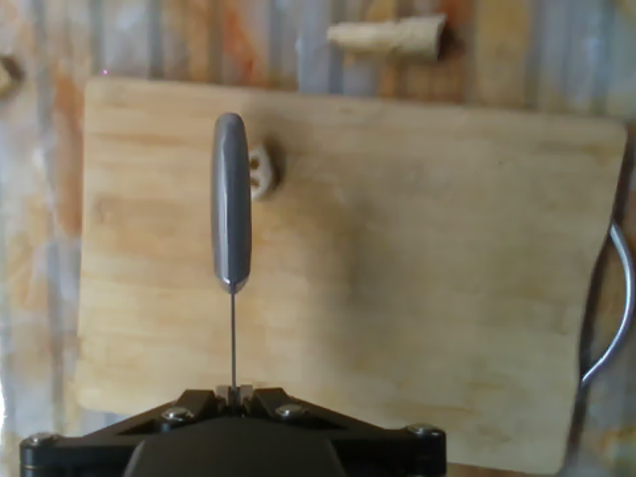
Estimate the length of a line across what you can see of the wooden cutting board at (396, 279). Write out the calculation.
Actual size ≈ 33.0 cm
Edge pixels: (82, 251), (585, 297)
Size in the image = sqrt((585 - 82)^2 + (297 - 251)^2) = 505 px
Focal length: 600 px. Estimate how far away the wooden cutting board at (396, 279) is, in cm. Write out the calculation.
Distance = focal length * actual size / size in the image = 600 * 33.0 / 505 = 39.2 cm
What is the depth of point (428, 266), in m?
0.387
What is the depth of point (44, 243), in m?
0.434
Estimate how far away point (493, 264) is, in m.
0.381
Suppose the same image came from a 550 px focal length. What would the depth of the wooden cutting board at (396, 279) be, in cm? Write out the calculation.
Distance = focal length * actual size / size in the image = 550 * 33.0 / 505 = 35.9 cm
